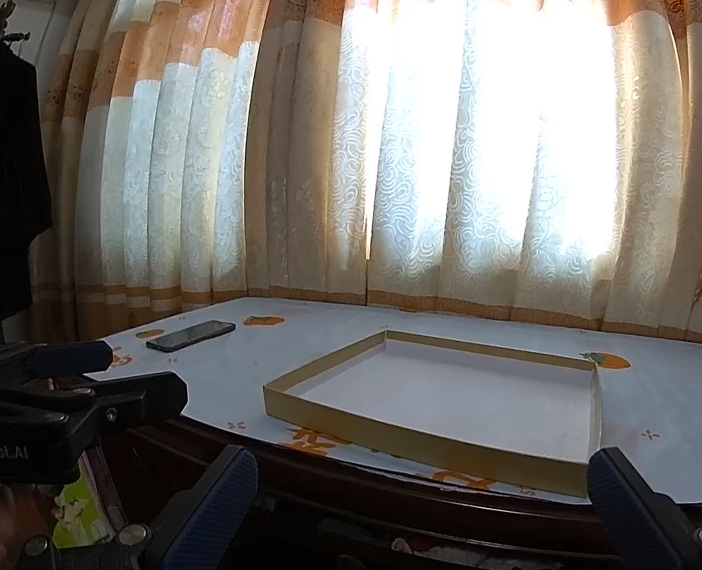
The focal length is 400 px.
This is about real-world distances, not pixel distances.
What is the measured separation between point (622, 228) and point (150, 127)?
1134mm

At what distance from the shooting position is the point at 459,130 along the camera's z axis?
65.8 centimetres

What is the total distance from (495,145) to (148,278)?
89.2 centimetres

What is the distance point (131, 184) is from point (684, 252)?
1303 millimetres

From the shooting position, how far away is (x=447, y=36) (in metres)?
0.64

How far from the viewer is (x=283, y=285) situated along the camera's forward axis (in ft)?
2.90

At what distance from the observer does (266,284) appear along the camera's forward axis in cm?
90.7

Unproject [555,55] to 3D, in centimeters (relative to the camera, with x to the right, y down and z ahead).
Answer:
(32.5, -41.2, 54.5)

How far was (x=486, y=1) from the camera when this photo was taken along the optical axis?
559 millimetres

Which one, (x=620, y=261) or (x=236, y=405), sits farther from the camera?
(x=620, y=261)

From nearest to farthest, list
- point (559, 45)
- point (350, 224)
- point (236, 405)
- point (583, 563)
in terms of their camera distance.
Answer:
point (583, 563) < point (236, 405) < point (559, 45) < point (350, 224)

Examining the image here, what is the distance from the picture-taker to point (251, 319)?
0.72 metres

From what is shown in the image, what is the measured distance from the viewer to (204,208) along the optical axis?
0.90 m

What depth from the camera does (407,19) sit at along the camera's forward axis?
2.170 feet

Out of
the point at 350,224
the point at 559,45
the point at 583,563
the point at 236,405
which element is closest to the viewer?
the point at 583,563

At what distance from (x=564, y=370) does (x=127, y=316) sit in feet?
3.74

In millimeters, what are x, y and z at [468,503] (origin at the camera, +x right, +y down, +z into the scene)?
(69, 134, 212)

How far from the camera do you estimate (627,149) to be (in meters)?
0.53

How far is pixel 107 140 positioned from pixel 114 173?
0.13m

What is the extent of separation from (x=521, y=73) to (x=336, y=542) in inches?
28.24

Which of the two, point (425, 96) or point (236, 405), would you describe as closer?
point (236, 405)

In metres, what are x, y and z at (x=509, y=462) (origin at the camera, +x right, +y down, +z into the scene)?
(0.097, 0.111, 0.219)
